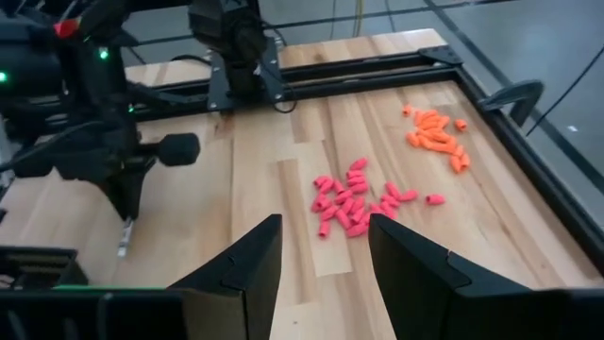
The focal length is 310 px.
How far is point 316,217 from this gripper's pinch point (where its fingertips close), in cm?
27.5

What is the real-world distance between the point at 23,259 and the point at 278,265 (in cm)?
37.9

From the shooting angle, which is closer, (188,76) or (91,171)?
(91,171)

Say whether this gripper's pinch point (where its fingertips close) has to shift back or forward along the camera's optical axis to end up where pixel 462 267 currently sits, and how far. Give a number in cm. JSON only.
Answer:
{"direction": "back", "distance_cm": 4.3}

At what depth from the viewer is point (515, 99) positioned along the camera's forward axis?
456 mm

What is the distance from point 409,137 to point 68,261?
0.450 metres

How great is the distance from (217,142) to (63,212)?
227mm

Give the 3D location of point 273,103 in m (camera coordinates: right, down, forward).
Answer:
(-0.042, -0.111, 0.498)

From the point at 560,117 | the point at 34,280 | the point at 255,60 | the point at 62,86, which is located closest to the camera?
the point at 62,86

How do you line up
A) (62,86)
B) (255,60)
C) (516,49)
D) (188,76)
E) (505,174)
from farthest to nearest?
(516,49)
(188,76)
(255,60)
(505,174)
(62,86)

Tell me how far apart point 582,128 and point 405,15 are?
5.041 feet

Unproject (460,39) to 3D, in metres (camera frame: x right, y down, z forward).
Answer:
(1.180, -0.972, 2.228)

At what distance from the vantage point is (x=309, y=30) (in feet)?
7.822

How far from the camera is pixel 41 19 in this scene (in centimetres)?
26.5

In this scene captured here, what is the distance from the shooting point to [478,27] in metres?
2.316

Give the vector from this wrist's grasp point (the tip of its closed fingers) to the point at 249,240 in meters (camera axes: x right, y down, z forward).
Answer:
(-0.024, 0.000, -0.028)

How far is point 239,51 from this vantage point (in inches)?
17.40

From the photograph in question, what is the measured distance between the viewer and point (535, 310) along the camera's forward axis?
1.64 inches

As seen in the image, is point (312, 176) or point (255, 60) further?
point (255, 60)

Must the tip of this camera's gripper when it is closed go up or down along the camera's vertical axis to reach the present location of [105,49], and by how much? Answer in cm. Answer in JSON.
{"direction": "up", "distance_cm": 14.0}

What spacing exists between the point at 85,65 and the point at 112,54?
1.18 inches

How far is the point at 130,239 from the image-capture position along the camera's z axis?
37.9 centimetres

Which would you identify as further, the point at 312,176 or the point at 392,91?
the point at 392,91

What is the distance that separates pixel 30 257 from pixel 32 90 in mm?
182

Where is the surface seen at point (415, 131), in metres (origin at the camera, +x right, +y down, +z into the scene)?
(0.174, -0.060, 0.456)

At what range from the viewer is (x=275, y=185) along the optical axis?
417 mm

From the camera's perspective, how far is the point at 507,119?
0.443m
